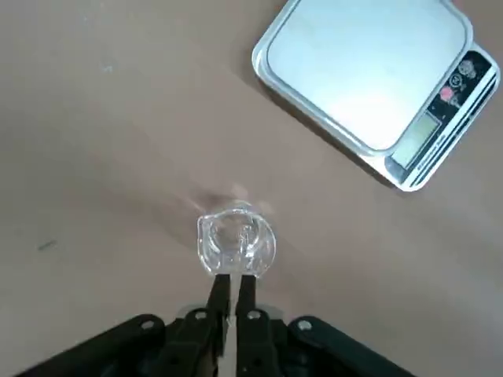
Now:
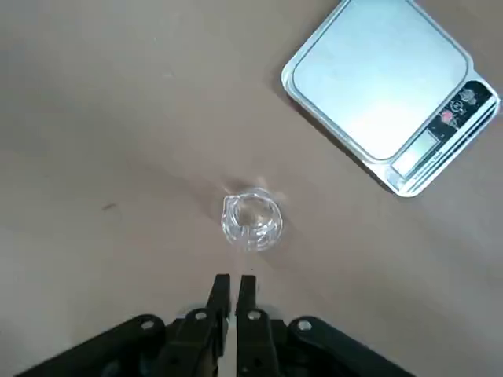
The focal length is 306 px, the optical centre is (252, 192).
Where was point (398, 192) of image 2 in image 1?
[400, 186]
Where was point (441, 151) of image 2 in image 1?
[443, 134]
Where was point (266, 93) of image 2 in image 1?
[235, 83]
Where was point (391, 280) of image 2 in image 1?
[400, 288]
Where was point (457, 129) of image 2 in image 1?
[458, 107]
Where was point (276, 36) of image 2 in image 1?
[239, 12]
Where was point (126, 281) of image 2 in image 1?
[81, 336]
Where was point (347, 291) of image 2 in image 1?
[353, 308]
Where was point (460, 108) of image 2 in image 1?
[459, 83]
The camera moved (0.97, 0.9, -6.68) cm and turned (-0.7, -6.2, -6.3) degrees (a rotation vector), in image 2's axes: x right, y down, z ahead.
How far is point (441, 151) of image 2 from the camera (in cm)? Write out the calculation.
Same point in image 1: (443, 134)
Lens distortion: small
With the camera's turn undone = (443, 134) rotated by (0.7, 6.2, 6.3) degrees = (499, 150)
Shift in x = 499 - 441 = 58 px
Pixels from centre = 499 - 252 = 247 px
Depth = (focal length · move right - pixels from centre · move ahead) / shift = (306 · 0.97 - 247 · (-6.68)) / 58 = (296.82 - (-1649.96)) / 58 = 1946.78 / 58 = 33.6 cm
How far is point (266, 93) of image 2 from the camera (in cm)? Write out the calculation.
Same point in image 1: (235, 83)
Lens distortion: small
With the camera's turn undone = (235, 83) rotated by (0.7, 6.2, 6.3) degrees = (280, 79)
Shift in x = 280 - 266 = 14 px
Pixels from centre = 280 - 252 = 28 px
Depth = (focal length · move right - pixels from centre · move ahead) / shift = (306 · 0.97 - 28 · (-6.68)) / 14 = (296.82 - (-187.04)) / 14 = 483.86 / 14 = 34.6 cm
